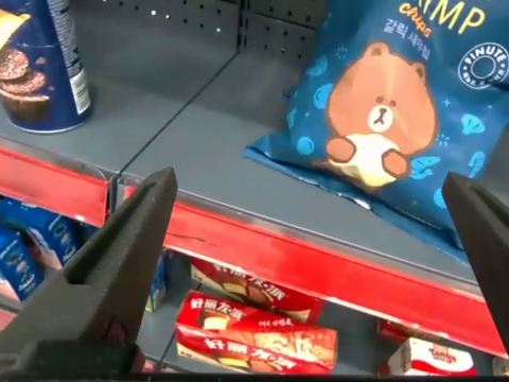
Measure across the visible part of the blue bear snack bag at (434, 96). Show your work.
Real span ≈ 14.6 cm
Edges: (316, 48), (504, 126)
Apparent span = sqrt((504 - 316)^2 + (126 - 48)^2) = 204 px
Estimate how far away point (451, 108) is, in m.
0.238
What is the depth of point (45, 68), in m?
0.246
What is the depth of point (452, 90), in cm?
24.3
